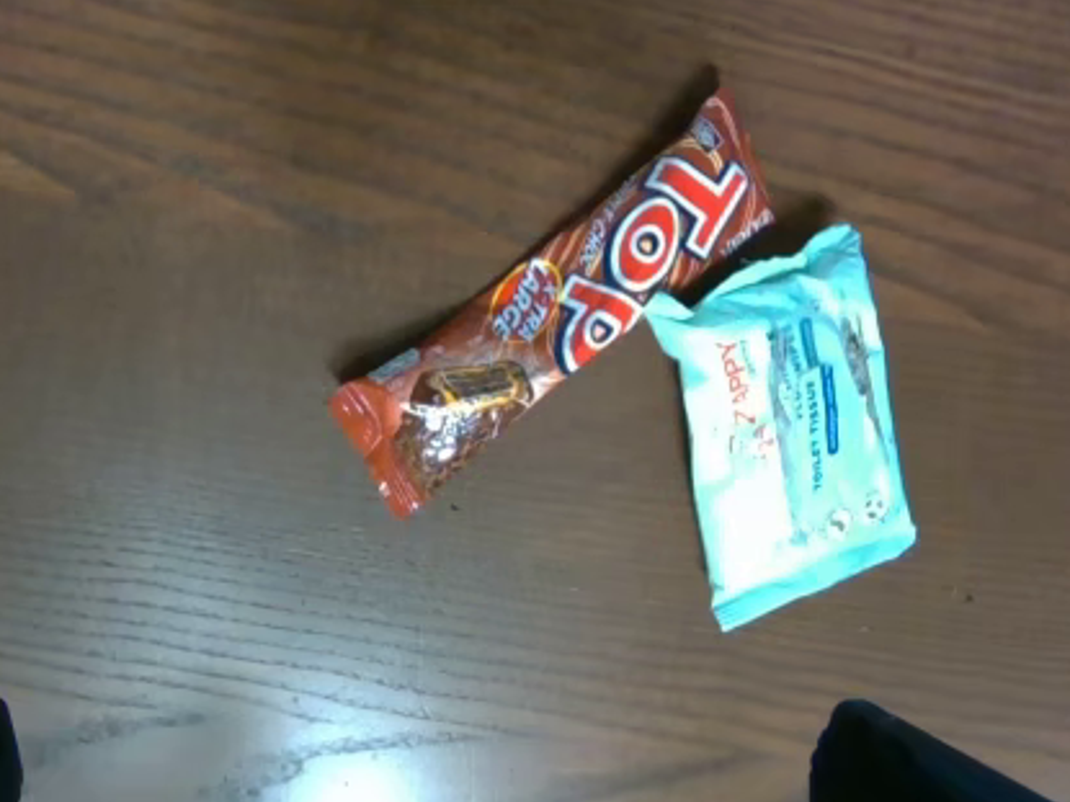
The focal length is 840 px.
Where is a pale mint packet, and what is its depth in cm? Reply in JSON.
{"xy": [774, 346], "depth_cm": 27.9}
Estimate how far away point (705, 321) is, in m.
0.276
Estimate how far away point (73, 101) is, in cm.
28.0
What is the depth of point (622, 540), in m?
0.321
